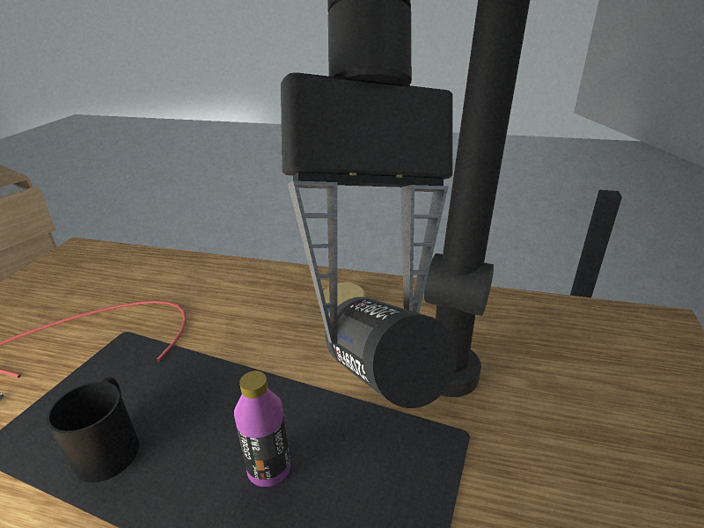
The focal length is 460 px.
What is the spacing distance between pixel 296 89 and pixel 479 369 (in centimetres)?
54.9

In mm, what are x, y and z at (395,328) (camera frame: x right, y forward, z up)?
(24, 260, -36)

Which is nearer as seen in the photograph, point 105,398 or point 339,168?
point 339,168

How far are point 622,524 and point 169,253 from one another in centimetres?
99.3

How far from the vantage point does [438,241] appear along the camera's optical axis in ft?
9.15

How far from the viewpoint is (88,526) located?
54.8 centimetres

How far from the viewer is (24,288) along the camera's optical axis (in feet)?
3.23

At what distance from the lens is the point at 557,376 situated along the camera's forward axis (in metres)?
0.74

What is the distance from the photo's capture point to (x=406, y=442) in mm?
636

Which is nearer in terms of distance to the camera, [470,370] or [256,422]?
[256,422]

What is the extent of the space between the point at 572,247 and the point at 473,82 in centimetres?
244.1

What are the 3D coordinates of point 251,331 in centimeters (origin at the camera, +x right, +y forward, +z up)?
(-18.4, 84.8, -12.3)

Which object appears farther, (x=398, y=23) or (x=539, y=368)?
(x=539, y=368)

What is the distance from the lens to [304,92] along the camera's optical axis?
11.38 inches

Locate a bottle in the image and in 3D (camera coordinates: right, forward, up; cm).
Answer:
(394, 350), at (2.4, 26.0, -4.9)

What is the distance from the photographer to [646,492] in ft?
1.87

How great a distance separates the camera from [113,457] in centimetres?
58.9

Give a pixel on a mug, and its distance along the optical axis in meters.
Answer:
(98,441), 0.564 meters

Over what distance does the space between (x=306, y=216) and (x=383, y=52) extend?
0.372ft
